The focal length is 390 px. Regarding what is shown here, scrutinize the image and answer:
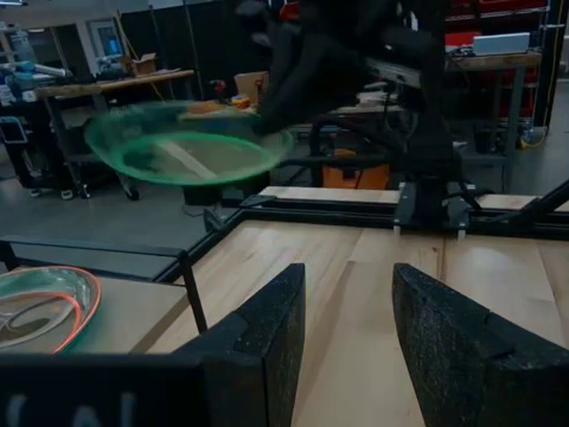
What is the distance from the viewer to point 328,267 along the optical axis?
59.0 centimetres

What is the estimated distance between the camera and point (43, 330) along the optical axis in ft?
0.897

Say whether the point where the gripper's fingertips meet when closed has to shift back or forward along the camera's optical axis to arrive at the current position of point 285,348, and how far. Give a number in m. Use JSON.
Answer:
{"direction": "back", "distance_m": 0.035}

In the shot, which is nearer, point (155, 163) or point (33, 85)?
point (155, 163)

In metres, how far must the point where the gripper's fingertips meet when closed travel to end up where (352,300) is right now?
0.416

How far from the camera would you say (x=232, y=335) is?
66 millimetres

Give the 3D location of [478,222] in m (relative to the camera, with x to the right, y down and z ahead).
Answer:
(0.325, 0.015, 0.614)

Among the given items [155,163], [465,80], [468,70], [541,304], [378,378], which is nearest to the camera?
[155,163]

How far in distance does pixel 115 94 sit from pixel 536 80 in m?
3.875

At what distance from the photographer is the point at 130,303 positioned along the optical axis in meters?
0.305

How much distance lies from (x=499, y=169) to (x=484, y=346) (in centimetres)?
341.4

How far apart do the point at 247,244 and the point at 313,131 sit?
2.273m

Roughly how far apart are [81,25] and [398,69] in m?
6.038

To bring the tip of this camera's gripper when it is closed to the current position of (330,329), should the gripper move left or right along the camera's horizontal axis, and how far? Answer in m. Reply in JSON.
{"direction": "right", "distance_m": 0.035}

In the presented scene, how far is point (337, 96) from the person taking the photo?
0.922 ft

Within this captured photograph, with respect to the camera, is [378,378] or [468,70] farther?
[468,70]

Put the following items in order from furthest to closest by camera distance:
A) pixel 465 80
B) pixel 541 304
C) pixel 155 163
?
pixel 465 80 > pixel 541 304 > pixel 155 163

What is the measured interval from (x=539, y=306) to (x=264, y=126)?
409 mm

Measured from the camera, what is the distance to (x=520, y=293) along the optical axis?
470 mm

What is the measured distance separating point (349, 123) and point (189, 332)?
244.5 cm

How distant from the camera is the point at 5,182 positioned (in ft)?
15.350

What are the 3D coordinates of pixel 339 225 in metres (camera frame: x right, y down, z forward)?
(0.105, 0.024, 0.718)

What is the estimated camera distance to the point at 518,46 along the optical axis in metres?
2.205

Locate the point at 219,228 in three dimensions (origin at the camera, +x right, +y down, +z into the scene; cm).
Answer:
(-11.9, 2.8, 73.3)

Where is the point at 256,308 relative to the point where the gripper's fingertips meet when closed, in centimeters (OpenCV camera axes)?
(-2.6, -0.1, -3.1)

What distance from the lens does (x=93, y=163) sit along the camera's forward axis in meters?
3.830

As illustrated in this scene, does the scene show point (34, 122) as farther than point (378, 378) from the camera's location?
Yes
